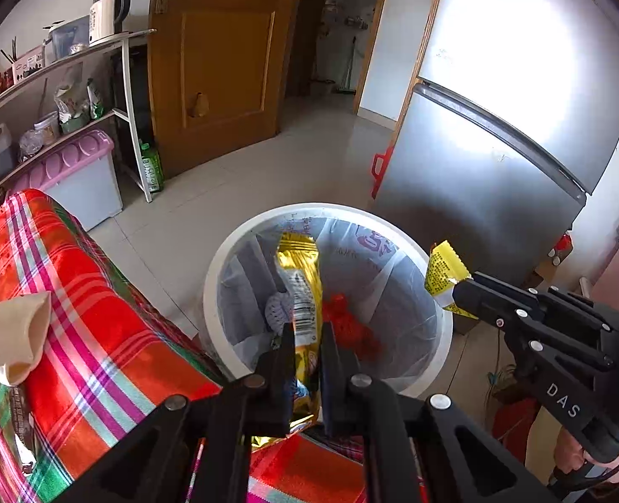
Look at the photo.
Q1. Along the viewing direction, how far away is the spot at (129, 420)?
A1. Around 9.1 centimetres.

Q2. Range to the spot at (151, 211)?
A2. Around 92.1 centimetres.

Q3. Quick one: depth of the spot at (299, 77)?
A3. Around 228.2 centimetres.

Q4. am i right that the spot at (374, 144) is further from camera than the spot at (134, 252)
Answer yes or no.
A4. Yes.

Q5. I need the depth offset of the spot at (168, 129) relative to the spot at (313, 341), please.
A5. Around 82.9 centimetres.

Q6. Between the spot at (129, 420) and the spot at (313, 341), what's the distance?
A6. Around 11.4 centimetres.

